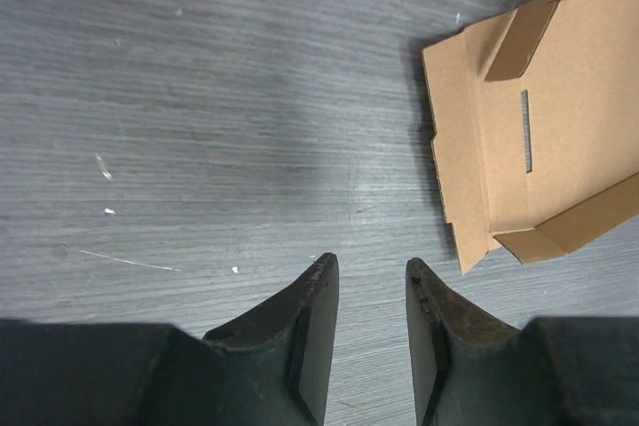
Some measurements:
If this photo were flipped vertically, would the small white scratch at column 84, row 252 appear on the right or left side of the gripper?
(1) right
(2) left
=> 2
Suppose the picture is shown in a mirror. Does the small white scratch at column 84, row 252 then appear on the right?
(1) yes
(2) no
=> 1
